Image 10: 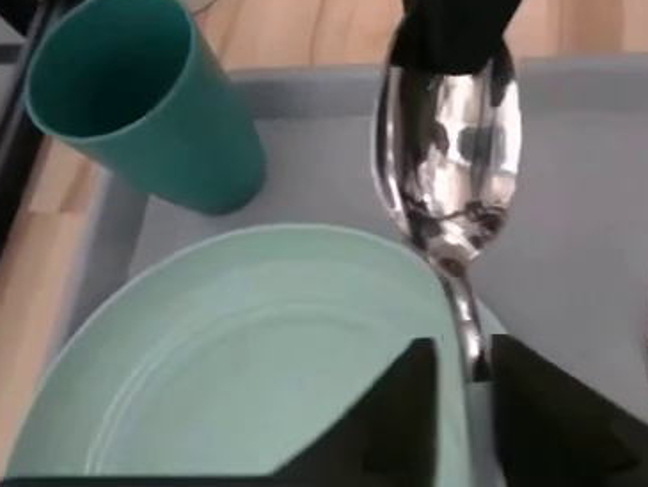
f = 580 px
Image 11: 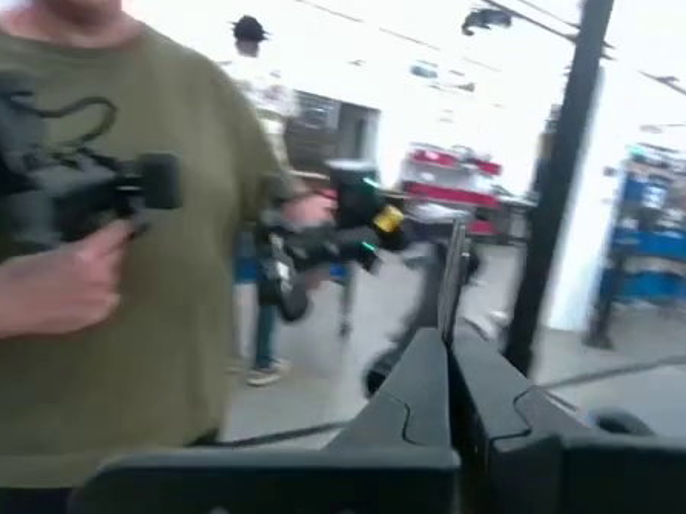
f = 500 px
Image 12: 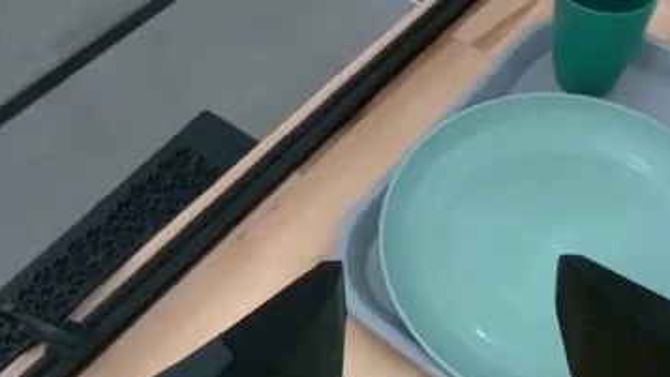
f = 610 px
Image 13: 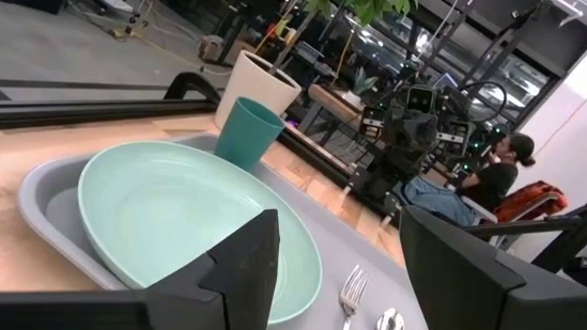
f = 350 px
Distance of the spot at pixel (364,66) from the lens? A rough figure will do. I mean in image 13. 154 inches.
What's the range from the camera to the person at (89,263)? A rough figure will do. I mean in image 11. 17 inches.
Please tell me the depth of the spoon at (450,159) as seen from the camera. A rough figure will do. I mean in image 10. 4 inches.
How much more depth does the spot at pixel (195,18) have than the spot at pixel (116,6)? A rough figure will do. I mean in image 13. 37 inches.
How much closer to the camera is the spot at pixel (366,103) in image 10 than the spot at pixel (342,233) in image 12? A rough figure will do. 5 inches.
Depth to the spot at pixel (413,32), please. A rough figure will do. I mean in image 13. 165 inches.
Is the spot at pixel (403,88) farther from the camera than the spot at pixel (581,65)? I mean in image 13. No.
